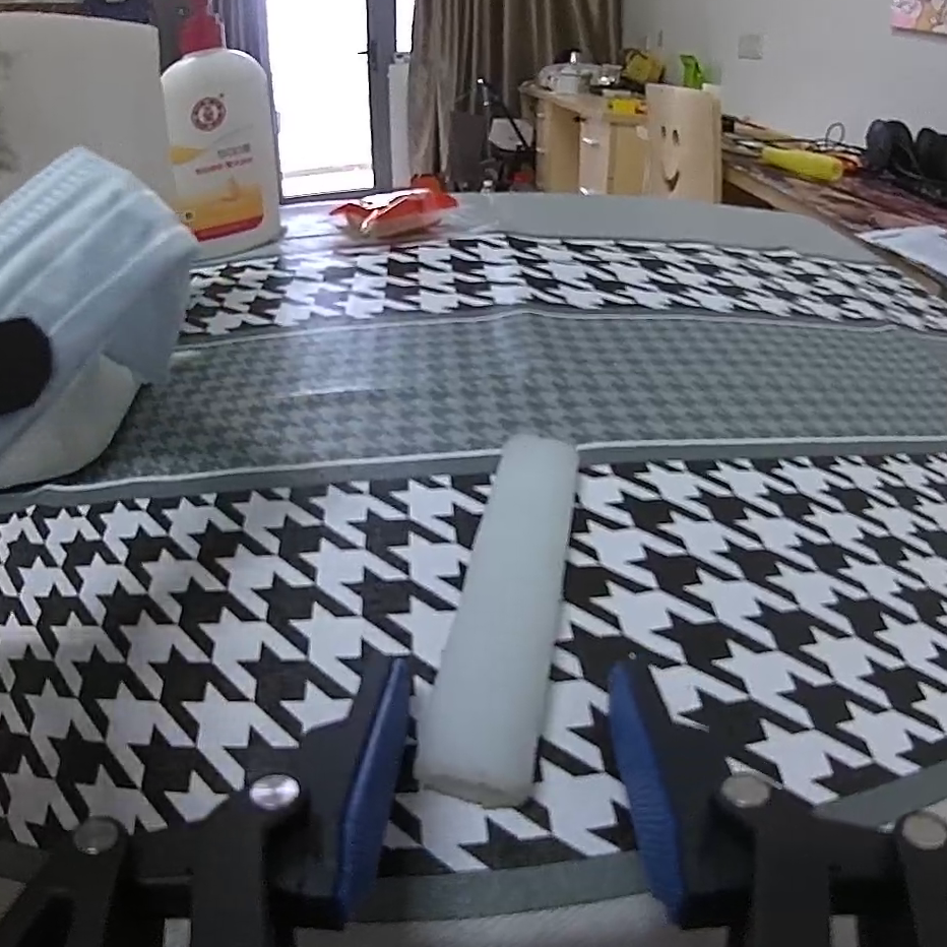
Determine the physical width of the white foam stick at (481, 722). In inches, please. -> 0.9 inches
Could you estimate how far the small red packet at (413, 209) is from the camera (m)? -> 0.359 meters
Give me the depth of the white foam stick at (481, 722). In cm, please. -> 11.5 centimeters
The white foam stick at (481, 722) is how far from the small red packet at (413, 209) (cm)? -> 34.2 centimeters
